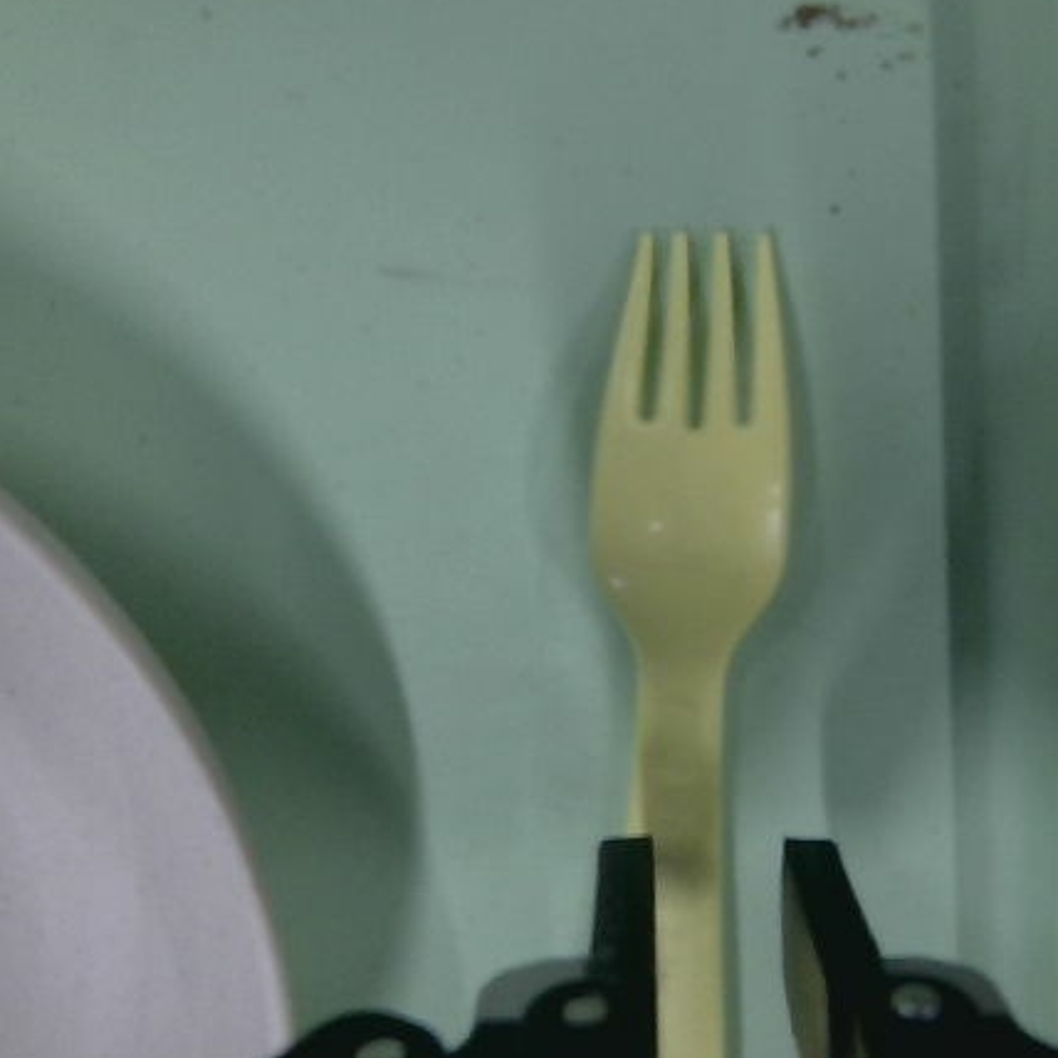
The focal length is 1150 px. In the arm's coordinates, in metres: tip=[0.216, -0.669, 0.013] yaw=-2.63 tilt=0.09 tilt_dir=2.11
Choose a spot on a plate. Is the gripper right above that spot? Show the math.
Plate: pixel (53, 918)
Going straight down, the gripper lands at: (718, 916)
Gap right in the picture: about -0.098 m
Gap up in the picture: about -0.002 m
Picture right, in the arm's axes = (cos(yaw), sin(yaw)) = (cos(-2.63), sin(-2.63)) = (-0.872, -0.490)
Picture up, in the arm's axes = (-sin(yaw), cos(yaw)) = (0.490, -0.872)
Move = gap right * picture right + gap up * picture up = -0.098 * (-0.872, -0.490) + (-0.002) * (0.490, -0.872) = (0.084, 0.050) m
Goal = tip + move = (0.216, -0.669) + (0.084, 0.050) = (0.300, -0.619) m
Distance to move = sqrt(0.084^2 + 0.050^2) = 0.098 m
Lined up (within 0.02 m)? 0.098 >= 0.02, so no
